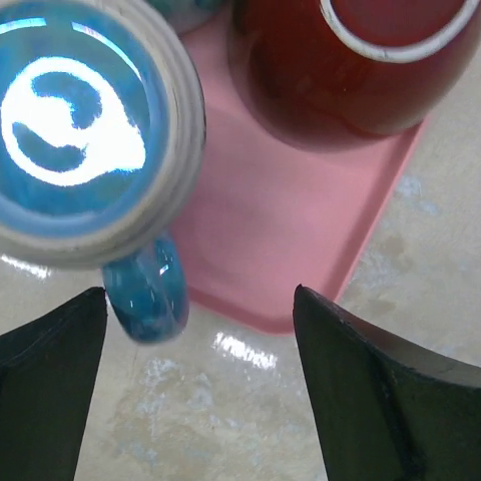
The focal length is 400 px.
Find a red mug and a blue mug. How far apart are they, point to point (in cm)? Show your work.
Red mug: pixel (355, 60), depth ≈ 13.7 cm
Blue mug: pixel (59, 130), depth ≈ 10.7 cm
Offset across the image ≈ 9.8 cm
Depth offset = 13.7 - 10.7 = 3.0 cm
Distance = sqrt(offset across the image^2 + depth offset^2) = sqrt(9.8^2 + 3.0^2) = 10.2 cm
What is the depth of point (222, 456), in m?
0.254
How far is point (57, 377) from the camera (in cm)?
9.9
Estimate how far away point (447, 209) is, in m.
0.229
